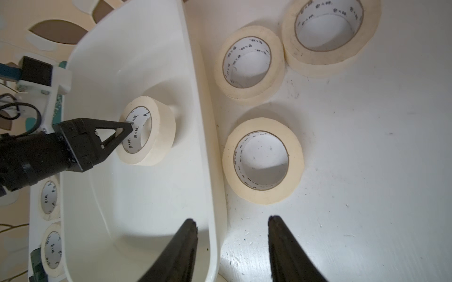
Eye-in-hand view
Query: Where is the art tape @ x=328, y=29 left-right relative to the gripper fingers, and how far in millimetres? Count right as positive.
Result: +153
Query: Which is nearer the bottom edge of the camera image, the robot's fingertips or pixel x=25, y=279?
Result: pixel x=25, y=279
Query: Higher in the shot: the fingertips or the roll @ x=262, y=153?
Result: the roll @ x=262, y=153
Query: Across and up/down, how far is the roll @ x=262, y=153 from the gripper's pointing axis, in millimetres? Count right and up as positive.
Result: (+56, -50)
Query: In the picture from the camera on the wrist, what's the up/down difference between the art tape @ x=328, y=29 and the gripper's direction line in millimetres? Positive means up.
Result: +119
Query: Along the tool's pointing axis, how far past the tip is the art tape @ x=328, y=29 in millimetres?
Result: 227
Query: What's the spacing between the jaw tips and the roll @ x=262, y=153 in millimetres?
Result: 179
